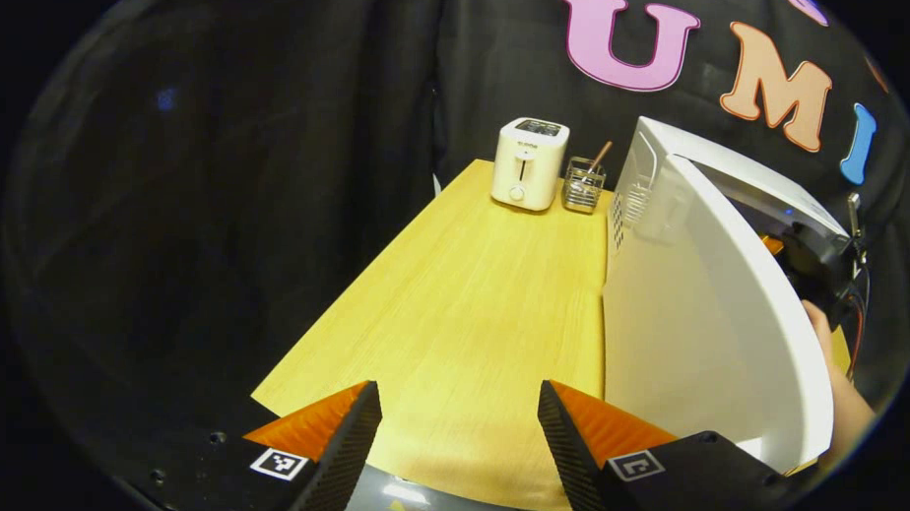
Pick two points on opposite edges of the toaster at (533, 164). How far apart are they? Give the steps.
True span ≈ 12.6 cm
Edge pixels: (494, 155), (560, 171)
Span in pixels = sqrt((560 - 494)^2 + (171 - 155)^2) = 68 px
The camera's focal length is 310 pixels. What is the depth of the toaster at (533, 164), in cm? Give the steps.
Depth = focal length * true span / span in pixels = 310 * 12.6 / 68 = 57.4 cm
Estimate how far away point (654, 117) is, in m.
0.585
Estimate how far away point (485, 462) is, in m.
0.230
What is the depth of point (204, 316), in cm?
34.6
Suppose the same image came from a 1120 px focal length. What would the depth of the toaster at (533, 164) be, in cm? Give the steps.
Depth = focal length * true span / span in pixels = 1120 * 12.6 / 68 = 207.5 cm
